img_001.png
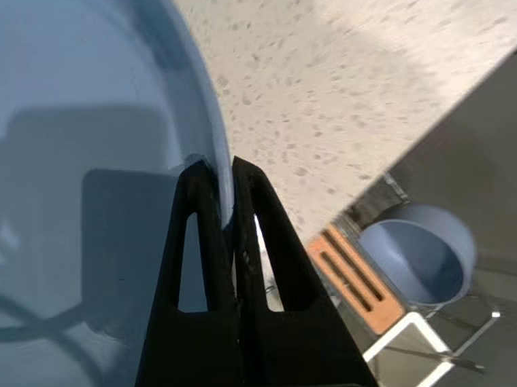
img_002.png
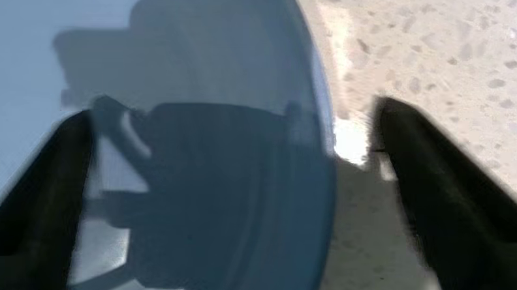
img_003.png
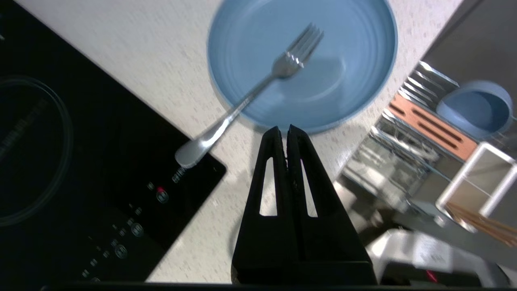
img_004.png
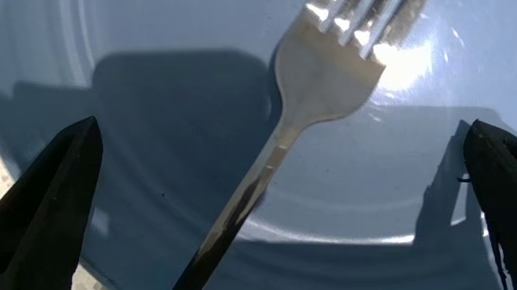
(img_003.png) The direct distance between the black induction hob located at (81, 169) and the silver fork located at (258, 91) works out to 9.1 inches.
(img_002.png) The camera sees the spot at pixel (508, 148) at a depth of 5.3 inches.
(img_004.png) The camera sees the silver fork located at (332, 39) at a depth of 4.9 inches.
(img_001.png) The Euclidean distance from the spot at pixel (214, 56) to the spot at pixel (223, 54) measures 0.2 inches.
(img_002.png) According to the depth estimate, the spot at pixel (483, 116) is 5.2 inches from the camera.
